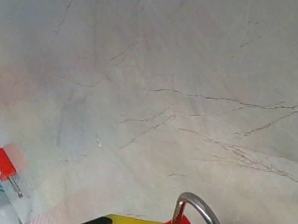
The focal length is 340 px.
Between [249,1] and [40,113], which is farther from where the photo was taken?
[40,113]

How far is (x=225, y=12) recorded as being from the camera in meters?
0.140

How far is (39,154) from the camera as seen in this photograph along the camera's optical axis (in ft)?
1.380

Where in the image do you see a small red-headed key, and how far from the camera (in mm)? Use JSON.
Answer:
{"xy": [5, 164], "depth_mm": 550}

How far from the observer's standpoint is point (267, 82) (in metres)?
0.137

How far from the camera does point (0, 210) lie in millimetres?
759

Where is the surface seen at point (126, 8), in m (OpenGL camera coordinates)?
(-0.012, 0.057, -0.187)

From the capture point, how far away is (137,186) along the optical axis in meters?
0.262

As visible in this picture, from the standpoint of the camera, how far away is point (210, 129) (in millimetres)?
175

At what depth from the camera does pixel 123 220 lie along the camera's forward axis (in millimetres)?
175

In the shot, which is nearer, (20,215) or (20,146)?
(20,146)

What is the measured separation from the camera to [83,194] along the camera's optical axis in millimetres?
361

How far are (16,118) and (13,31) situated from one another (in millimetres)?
141

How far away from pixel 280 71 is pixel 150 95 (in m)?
0.089

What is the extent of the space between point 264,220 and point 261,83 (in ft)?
0.255

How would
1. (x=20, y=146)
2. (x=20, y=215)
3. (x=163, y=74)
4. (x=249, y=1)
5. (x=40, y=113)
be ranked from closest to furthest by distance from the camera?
1. (x=249, y=1)
2. (x=163, y=74)
3. (x=40, y=113)
4. (x=20, y=146)
5. (x=20, y=215)

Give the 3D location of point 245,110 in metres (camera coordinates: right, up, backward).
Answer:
(0.045, 0.001, -0.152)

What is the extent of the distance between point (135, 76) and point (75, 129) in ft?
0.402
